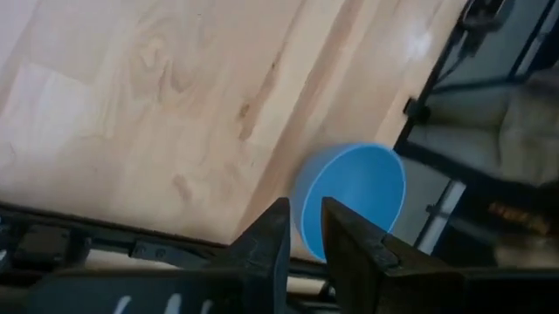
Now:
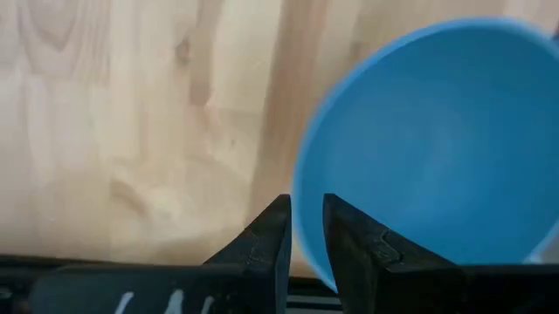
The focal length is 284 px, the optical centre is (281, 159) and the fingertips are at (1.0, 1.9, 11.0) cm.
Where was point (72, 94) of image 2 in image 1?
[175, 118]
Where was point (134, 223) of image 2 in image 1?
[178, 203]
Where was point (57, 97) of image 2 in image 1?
[165, 117]
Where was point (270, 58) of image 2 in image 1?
[284, 123]
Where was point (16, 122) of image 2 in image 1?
[133, 127]
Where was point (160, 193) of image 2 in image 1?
[201, 186]
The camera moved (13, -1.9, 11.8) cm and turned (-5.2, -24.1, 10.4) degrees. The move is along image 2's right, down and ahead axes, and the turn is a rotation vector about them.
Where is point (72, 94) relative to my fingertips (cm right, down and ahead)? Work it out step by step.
In image 1: (175, 118)
Lens distortion: small
With the camera's turn undone = (175, 118) rotated by (5.2, 24.1, -10.4) degrees = (290, 103)
Disparity in x = 290 - 72 = 218 px
Pixels from centre = 290 - 281 = 9 px
Depth = (focal length × move right - pixels from centre × move ahead) / disparity = (284 × 13 - 9 × 11.8) / 218 = (3692 - 106.2) / 218 = 3585.8 / 218 = 16.4 cm
Right of the camera ≈ -12.3 cm
Down from the camera ≈ -3.8 cm
Offset = (right, down, depth) - fingertips = (-12.3, -3.8, 16.4) - (1.0, 1.9, 11.0) = (-13.3, -5.7, 5.4) cm
Between the fingers? no
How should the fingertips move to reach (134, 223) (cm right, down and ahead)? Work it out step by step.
In image 1: (178, 203)
Lens distortion: small
With the camera's turn undone = (178, 203) rotated by (5.2, 24.1, -10.4) degrees = (308, 181)
Disparity in x = 308 - 134 = 174 px
Pixels from centre = 308 - 281 = 27 px
Depth = (focal length × move right - pixels from centre × move ahead) / disparity = (284 × 13 - 27 × 11.8) / 174 = (3692 - 318.6) / 174 = 3373.4 / 174 = 19.4 cm
Right of the camera = (x - centre x) × depth / focal length = (134 - 281) × 19.4 / 284 = -10.0 cm
Down from the camera = (y - centre y) × depth / focal length = (223 - 159) × 19.4 / 284 = 4.4 cm
Offset = (right, down, depth) - fingertips = (-10.0, 4.4, 19.4) - (1.0, 1.9, 11.0) = (-11.0, 2.5, 8.4) cm
Between the fingers? no
